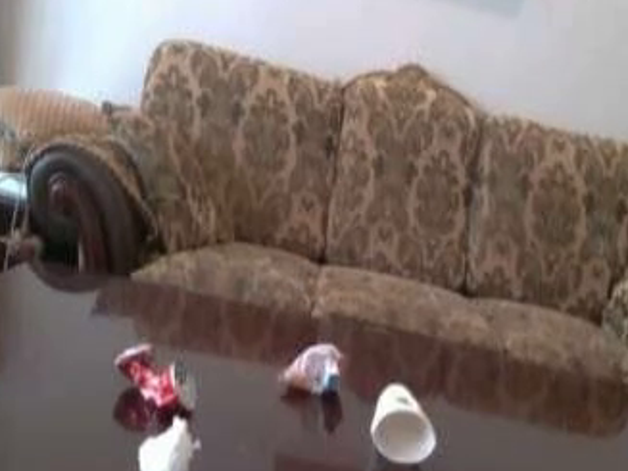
**Question:** Report the point-to-point distance between the crumpled white paper @ x=171, y=456 and the red-and-white wrapper @ x=150, y=381.
**Answer:** 0.21 metres

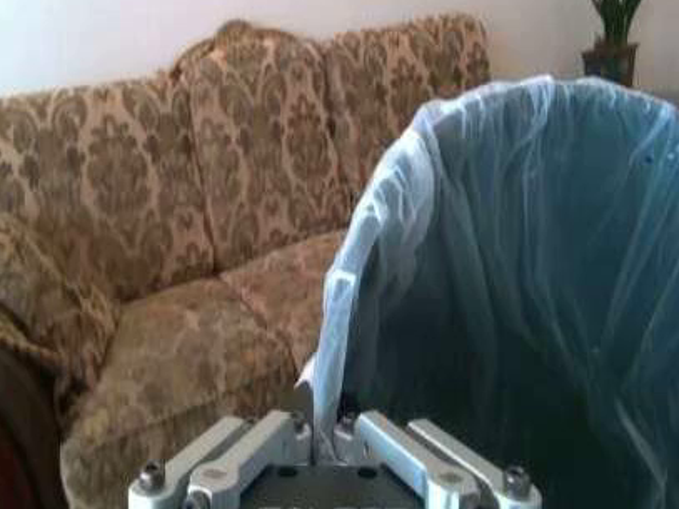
**Question:** Report the point-to-point distance between the spot at pixel x=117, y=15 and the bin @ x=579, y=321.
**Answer:** 1.95 metres

